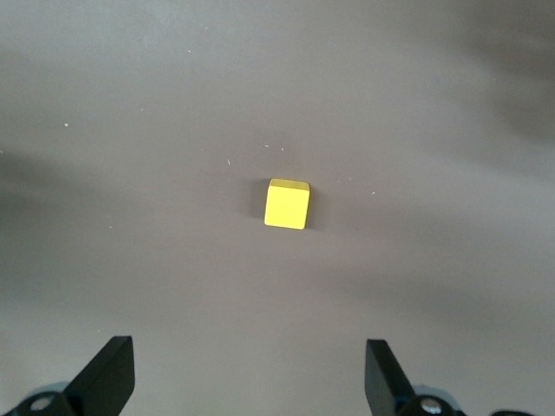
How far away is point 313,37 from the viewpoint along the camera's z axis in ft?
1.52

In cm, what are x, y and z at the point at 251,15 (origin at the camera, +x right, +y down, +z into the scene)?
(-3.0, -22.6, 46.2)

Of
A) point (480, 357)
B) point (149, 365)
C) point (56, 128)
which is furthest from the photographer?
point (149, 365)

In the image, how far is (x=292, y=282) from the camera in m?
0.56

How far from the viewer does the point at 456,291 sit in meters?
0.54

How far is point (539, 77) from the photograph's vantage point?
46.1 centimetres

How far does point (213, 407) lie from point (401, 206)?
42.6cm

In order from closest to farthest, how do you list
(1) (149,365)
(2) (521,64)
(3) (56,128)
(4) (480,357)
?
(2) (521,64) → (3) (56,128) → (4) (480,357) → (1) (149,365)

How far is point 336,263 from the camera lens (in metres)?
0.54

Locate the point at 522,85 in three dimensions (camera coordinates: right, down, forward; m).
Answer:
(0.292, -0.146, 0.465)

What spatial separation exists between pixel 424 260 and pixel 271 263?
208 mm

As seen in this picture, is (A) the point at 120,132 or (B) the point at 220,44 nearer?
(B) the point at 220,44

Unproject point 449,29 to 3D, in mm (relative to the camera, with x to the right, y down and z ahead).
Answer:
(199, -208, 453)

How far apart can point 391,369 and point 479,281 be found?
18.96 inches

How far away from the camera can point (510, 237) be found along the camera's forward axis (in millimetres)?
517

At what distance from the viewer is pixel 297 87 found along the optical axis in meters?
0.48

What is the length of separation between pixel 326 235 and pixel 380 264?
8.5cm

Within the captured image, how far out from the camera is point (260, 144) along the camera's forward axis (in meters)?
0.51

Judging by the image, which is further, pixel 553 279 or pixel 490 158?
pixel 553 279

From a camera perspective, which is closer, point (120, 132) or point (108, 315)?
point (120, 132)

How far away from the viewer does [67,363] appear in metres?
0.62

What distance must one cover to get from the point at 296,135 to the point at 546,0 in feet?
1.05

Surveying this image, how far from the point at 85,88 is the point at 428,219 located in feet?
1.55
